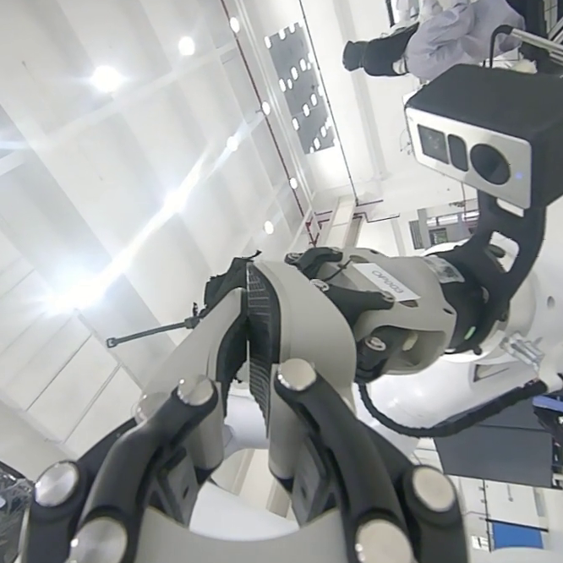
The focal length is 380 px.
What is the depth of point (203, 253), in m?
6.595
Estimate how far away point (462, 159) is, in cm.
16.7
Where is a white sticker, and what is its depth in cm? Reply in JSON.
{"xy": [370, 270], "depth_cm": 21.0}
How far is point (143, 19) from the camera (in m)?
5.857
